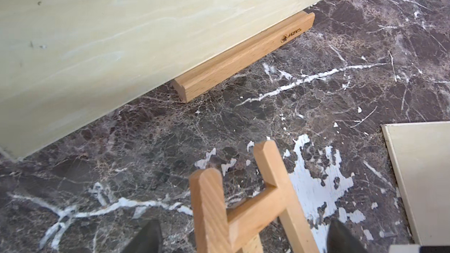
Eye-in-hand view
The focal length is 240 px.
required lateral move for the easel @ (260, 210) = right
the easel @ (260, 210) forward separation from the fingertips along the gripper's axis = 4.6 centimeters
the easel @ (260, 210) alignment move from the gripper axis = 1.0 centimeters right, then 4.7 centimeters down
